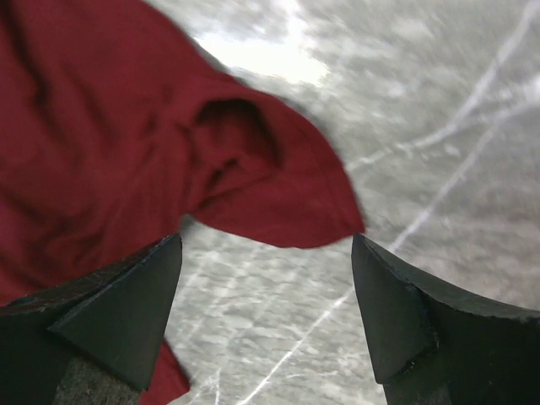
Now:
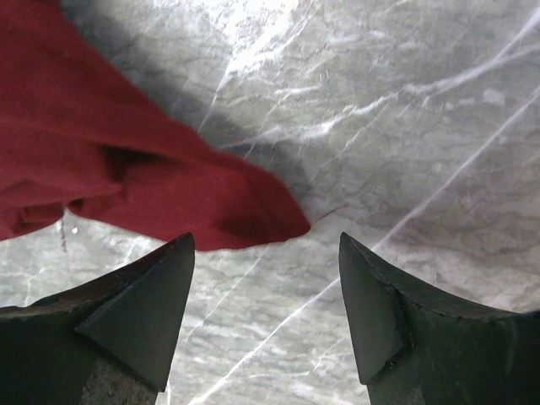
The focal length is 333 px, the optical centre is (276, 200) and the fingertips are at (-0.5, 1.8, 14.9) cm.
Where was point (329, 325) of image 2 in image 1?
[352, 325]
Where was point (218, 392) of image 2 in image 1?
[259, 394]
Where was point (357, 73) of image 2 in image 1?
[364, 137]
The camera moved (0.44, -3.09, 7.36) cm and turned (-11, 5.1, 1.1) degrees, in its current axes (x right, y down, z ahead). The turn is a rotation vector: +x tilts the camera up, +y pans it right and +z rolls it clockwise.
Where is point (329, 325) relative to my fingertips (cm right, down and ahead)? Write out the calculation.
Match in image 1: (352, 325)
Lens distortion: small
Corrected for the turn = (352, 325) rotated by (11, -5.1, -1.1) degrees = (320, 254)
Shift in y = 254 - 325 = -71 px
Pixels from centre = 254 - 200 = 54 px
Depth = (focal length * move down - pixels from centre * move ahead) / shift = (333 * (-3.09) - 54 * 7.36) / (-71) = (-1028.97 - 397.44) / (-71) = -1426.41 / (-71) = 20.1 cm
Right of the camera = (x - centre x) * depth / focal length = (329 - 276) * 20.1 / 333 = 3.2 cm
Down from the camera = (y - centre y) * depth / focal length = (325 - 200) * 20.1 / 333 = 7.5 cm
Offset = (right, down, depth) - fingertips = (3.2, 7.5, 20.1) - (-0.5, 1.8, 14.9) = (3.7, 5.7, 5.2) cm
Between the fingers? no
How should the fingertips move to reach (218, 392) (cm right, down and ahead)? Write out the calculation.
Match in image 1: (259, 394)
Lens distortion: small
Corrected for the turn = (259, 394) rotated by (11, -5.1, -1.1) degrees = (235, 318)
Shift in y = 318 - 392 = -74 px
Pixels from centre = 318 - 200 = 118 px
Depth = (focal length * move down - pixels from centre * move ahead) / shift = (333 * (-3.09) - 118 * 7.36) / (-74) = (-1028.97 - 868.48) / (-74) = -1897.45 / (-74) = 25.6 cm
Right of the camera ≈ -4.6 cm
Down from the camera ≈ 14.9 cm
Offset = (right, down, depth) - fingertips = (-4.6, 14.9, 25.6) - (-0.5, 1.8, 14.9) = (-4.1, 13.1, 10.7) cm
Between the fingers? no
